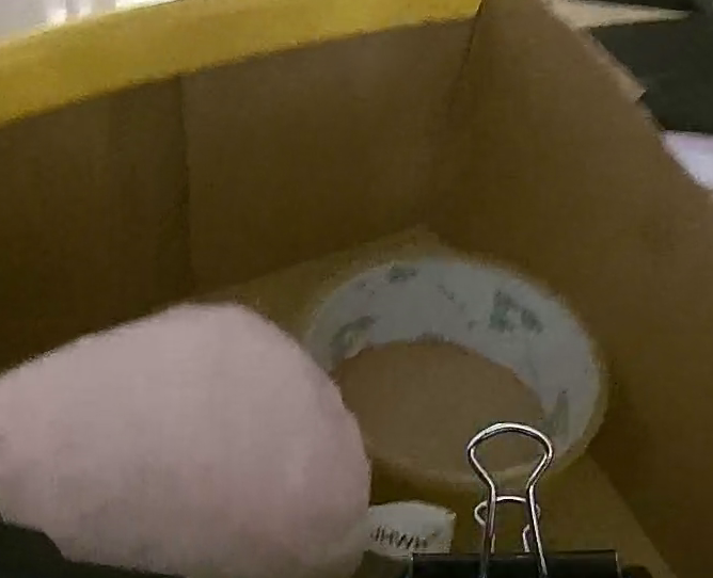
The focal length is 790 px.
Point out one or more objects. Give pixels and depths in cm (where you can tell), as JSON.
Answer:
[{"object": "cardboard box", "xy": [113, 39], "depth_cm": 18.9}, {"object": "white tag", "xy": [412, 535]}, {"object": "pink plush", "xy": [167, 434], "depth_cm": 15.2}]

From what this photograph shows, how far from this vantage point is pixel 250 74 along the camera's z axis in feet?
0.71

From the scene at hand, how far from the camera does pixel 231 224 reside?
0.26 m

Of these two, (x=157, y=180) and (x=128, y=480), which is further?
(x=157, y=180)

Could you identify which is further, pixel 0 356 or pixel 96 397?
pixel 0 356

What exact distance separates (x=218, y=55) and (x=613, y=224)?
0.11 meters

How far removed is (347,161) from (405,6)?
0.06 meters

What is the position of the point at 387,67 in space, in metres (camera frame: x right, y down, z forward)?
(0.008, -0.067, 0.236)

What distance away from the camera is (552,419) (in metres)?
0.24

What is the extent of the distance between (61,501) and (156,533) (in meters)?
0.02

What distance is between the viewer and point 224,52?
8.14 inches

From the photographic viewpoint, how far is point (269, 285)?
284 millimetres

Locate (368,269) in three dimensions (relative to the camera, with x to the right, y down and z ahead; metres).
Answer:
(0.003, -0.006, 0.233)

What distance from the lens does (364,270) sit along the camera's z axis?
23.2 centimetres

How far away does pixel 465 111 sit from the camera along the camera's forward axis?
254mm

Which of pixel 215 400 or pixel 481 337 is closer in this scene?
pixel 215 400

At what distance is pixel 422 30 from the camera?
231 millimetres

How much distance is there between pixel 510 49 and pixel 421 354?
0.10m
